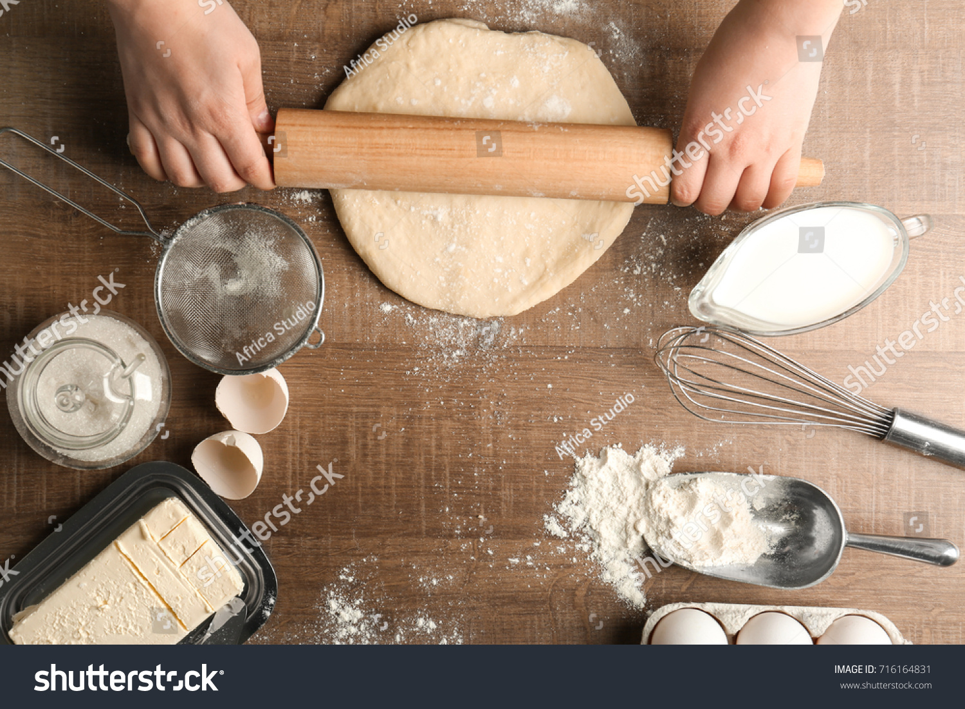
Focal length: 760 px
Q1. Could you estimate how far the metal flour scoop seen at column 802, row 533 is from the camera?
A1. The camera is 18.3 in from the metal flour scoop seen at column 802, row 533.

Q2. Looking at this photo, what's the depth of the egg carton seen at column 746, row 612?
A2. Close to 18.3 in.

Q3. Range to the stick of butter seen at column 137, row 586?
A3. It's roughly 17.1 in from the lens.

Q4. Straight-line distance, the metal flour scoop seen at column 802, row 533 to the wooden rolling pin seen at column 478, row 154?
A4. It comes to 11.8 in.

